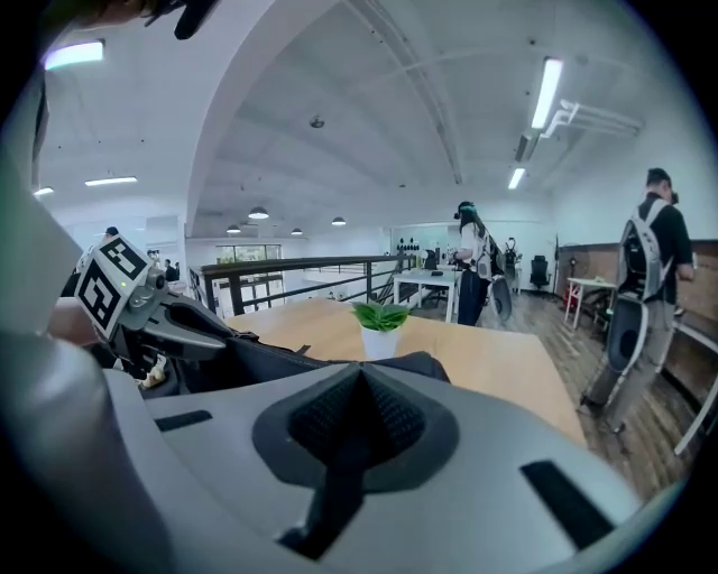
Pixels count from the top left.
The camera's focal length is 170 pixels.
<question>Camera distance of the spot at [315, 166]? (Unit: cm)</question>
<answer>401.4 centimeters.</answer>
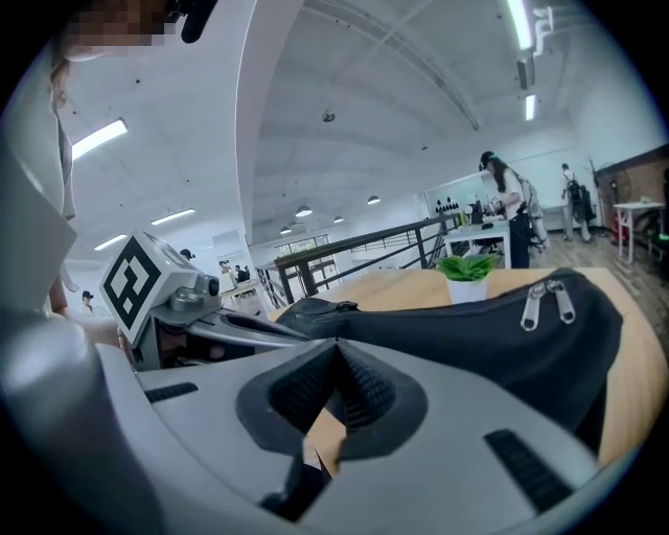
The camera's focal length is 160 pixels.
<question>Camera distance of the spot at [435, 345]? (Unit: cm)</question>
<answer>11.3 centimeters.</answer>
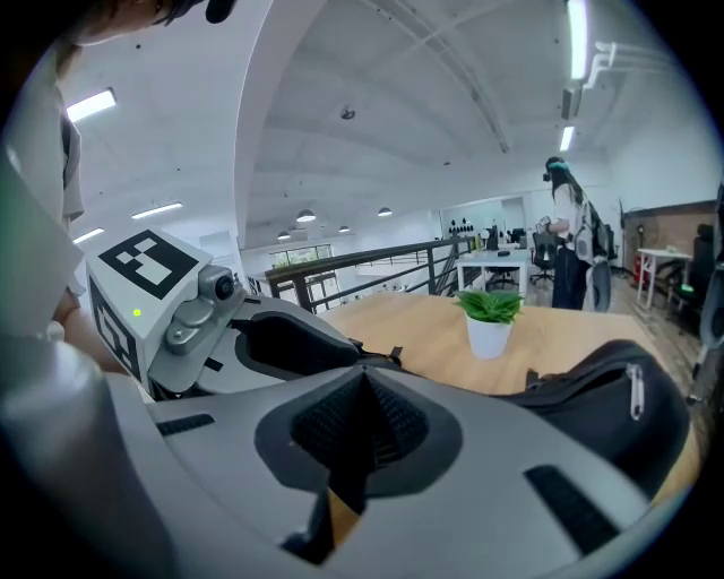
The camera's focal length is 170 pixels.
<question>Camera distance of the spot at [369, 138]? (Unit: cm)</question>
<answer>319.6 centimeters.</answer>
